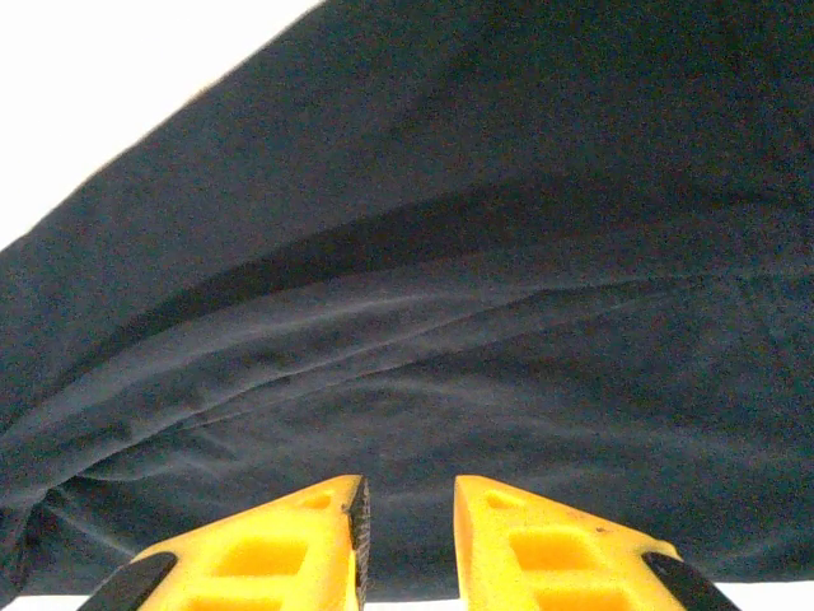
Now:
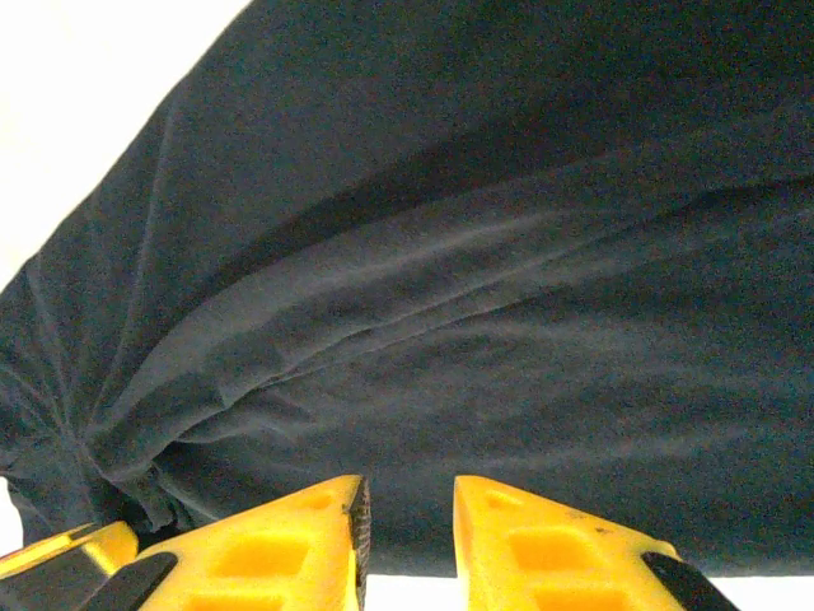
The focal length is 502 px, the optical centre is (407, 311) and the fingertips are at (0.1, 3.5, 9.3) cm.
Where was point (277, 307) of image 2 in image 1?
[199, 351]
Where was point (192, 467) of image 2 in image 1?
[104, 502]
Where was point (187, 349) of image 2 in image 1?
[108, 384]
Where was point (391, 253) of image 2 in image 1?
[303, 314]
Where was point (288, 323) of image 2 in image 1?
[209, 366]
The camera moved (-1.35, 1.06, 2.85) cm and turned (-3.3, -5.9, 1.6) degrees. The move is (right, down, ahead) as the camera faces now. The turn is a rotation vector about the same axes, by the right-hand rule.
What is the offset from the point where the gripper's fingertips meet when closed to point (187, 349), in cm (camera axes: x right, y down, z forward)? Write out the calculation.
Same point in image 1: (108, 384)
Lens distortion: too large to triangulate
Depth ~ 23.5 cm
Right of the camera = (x - centre x) * depth / focal length = (187 - 407) * 23.5 / 502 = -10.3 cm
Down from the camera = (y - centre y) * depth / focal length = (349 - 311) * 23.5 / 502 = 1.8 cm
Offset = (right, down, depth) - fingertips = (-10.3, 1.8, 23.5) - (0.1, 3.5, 9.3) = (-10.4, -1.7, 14.2) cm
Between the fingers? no
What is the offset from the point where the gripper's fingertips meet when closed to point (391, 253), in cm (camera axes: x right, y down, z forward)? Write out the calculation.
Same point in image 1: (303, 314)
Lens distortion: small
Without the rotation = (303, 314) rotated by (3.3, 5.9, -1.6) degrees = (356, 287)
Parallax in x = 356 - 391 = -35 px
Pixels from centre = 356 - 407 = -51 px
Depth = (focal length * move right - pixels from centre * move ahead) / parallax = (502 * (-1.35) - (-51) * 2.85) / (-35) = (-677.7 - (-145.35)) / (-35) = -532.35 / (-35) = 15.2 cm
Right of the camera = (x - centre x) * depth / focal length = (391 - 407) * 15.2 / 502 = -0.5 cm
Down from the camera = (y - centre y) * depth / focal length = (253 - 311) * 15.2 / 502 = -1.8 cm
Offset = (right, down, depth) - fingertips = (-0.5, -1.8, 15.2) - (0.1, 3.5, 9.3) = (-0.6, -5.3, 5.9) cm
Between the fingers? no
